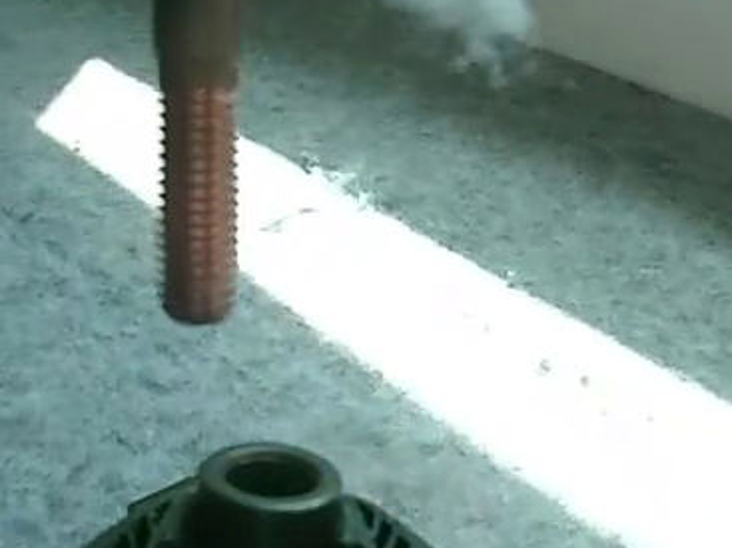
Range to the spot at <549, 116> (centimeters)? 44.2
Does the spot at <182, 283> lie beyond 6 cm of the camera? yes
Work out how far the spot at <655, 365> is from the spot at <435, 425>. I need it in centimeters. 8.3
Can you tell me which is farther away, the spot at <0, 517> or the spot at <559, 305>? spot at <559, 305>
